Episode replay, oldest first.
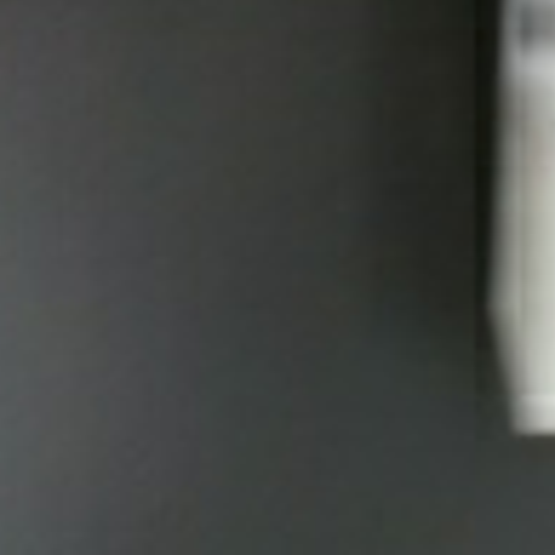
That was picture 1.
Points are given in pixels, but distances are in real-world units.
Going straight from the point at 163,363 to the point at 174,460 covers 8mm.
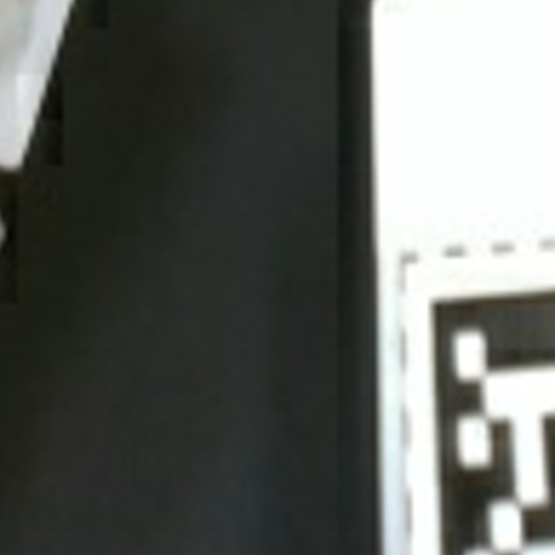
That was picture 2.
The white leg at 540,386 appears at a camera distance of 80mm.
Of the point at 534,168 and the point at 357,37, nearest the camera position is the point at 534,168.
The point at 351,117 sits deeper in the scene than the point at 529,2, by 37mm.
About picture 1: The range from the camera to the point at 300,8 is 125mm.
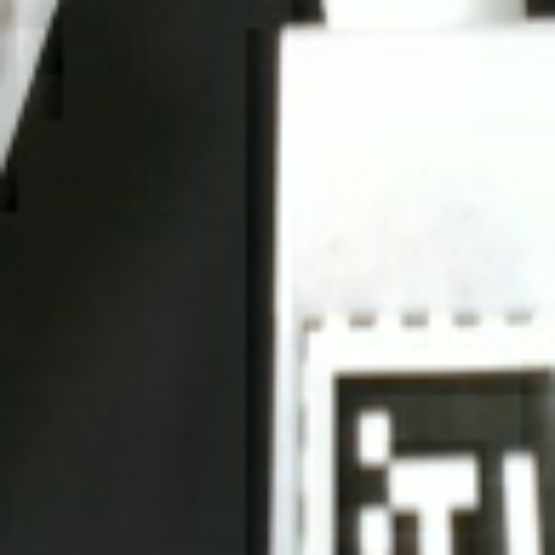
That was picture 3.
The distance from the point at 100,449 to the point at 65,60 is 36mm.
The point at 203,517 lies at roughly 111mm from the camera.
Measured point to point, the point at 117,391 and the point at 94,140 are 23mm apart.
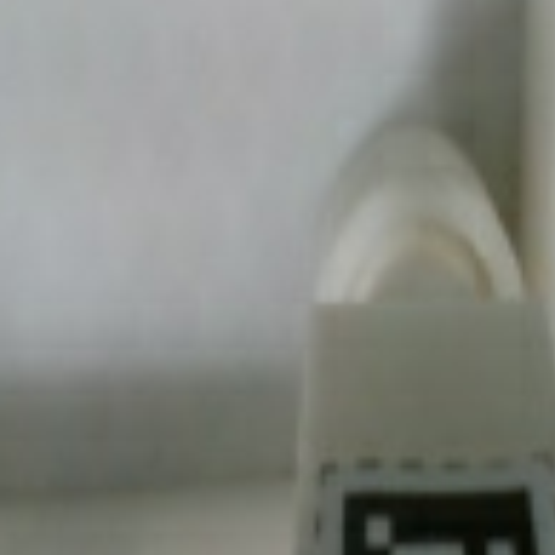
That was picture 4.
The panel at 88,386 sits 169mm from the camera.
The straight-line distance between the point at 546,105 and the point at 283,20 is 46mm.
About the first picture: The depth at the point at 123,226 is 131mm.
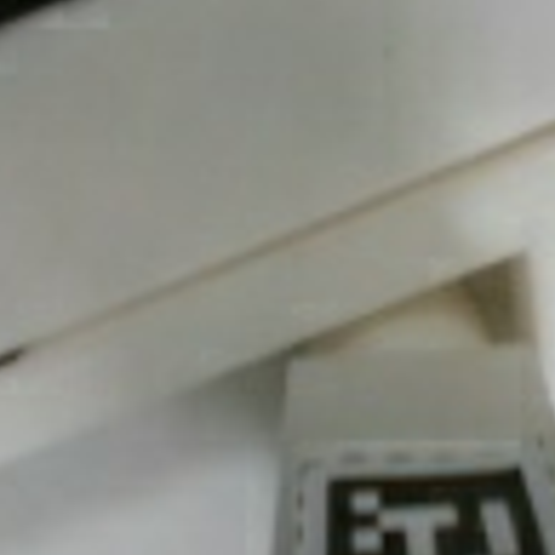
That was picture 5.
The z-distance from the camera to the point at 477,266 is 108mm.
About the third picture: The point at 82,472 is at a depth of 116mm.
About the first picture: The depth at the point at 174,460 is 134mm.
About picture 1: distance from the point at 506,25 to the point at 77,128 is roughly 59mm
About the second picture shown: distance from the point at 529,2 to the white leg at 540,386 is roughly 25mm
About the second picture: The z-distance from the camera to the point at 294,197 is 128mm.
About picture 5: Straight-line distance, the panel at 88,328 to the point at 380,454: 41mm.
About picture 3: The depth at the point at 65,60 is 136mm.
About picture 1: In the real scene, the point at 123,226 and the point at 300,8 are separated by 30mm, point to point.
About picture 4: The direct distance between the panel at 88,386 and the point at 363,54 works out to 60mm.
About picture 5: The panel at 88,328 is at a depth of 112mm.
